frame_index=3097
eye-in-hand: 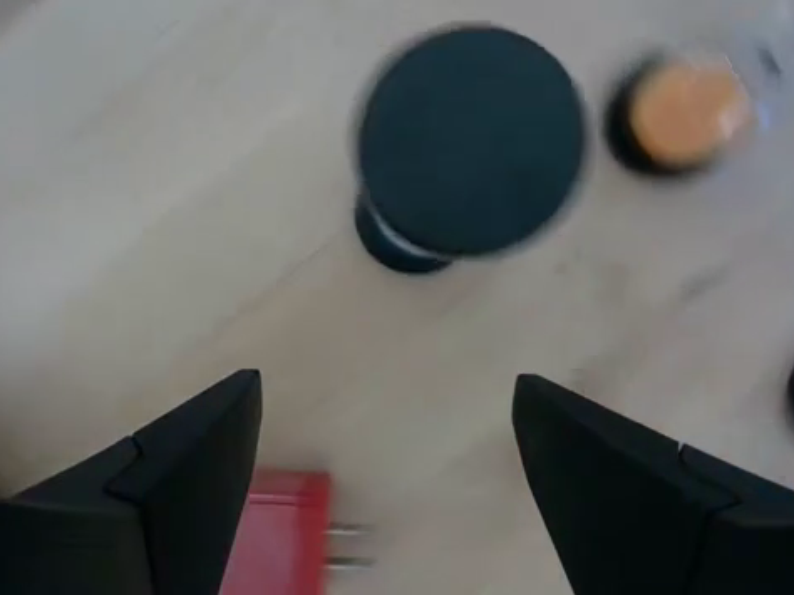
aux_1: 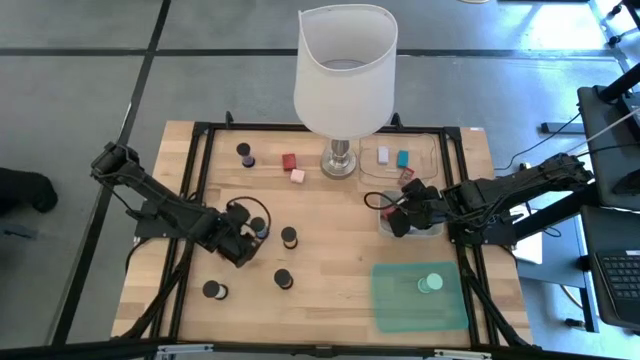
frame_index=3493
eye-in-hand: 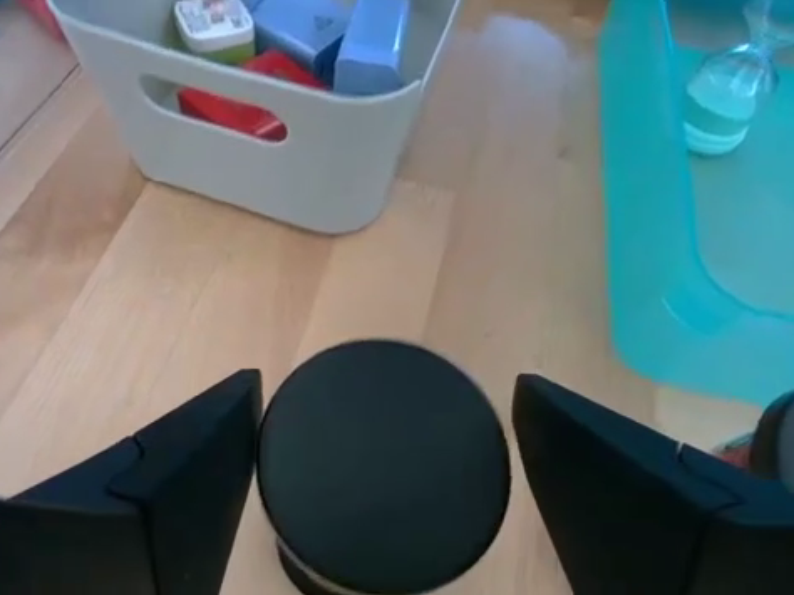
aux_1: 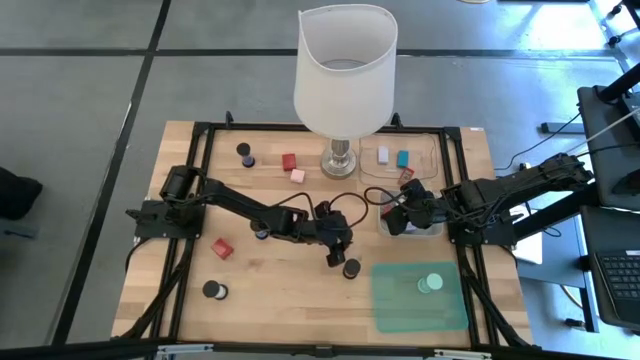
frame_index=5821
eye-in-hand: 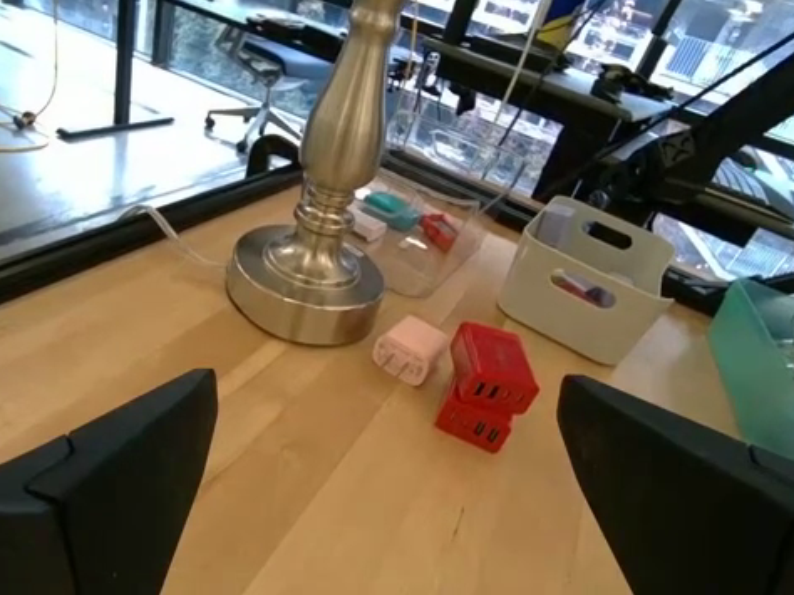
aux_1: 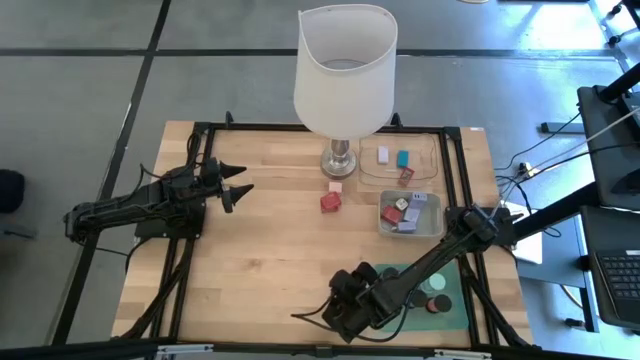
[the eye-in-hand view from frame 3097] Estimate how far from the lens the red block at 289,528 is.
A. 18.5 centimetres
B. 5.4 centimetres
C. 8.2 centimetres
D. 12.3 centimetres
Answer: A. 18.5 centimetres
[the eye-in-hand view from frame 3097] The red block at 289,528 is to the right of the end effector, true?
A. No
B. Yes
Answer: A. No
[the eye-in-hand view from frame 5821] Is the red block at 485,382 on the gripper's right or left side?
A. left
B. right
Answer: B. right
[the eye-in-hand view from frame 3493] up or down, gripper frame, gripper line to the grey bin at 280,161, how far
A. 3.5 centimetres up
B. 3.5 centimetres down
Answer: A. 3.5 centimetres up
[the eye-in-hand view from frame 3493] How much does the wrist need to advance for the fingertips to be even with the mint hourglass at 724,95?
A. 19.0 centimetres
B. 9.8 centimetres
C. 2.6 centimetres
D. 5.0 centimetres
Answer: A. 19.0 centimetres
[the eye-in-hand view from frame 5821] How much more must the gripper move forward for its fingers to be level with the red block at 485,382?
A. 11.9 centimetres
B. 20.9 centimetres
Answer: B. 20.9 centimetres
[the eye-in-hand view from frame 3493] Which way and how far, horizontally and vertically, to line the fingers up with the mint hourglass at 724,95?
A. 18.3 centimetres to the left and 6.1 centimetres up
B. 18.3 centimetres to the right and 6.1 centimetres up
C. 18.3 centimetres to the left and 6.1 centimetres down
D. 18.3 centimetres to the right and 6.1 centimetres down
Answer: B. 18.3 centimetres to the right and 6.1 centimetres up
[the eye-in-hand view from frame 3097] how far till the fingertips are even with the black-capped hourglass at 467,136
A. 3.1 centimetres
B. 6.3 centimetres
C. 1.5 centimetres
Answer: C. 1.5 centimetres
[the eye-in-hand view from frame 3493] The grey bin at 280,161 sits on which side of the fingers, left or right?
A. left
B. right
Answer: A. left
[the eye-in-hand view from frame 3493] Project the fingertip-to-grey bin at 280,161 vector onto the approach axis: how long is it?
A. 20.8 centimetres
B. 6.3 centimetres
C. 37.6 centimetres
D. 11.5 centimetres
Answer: D. 11.5 centimetres
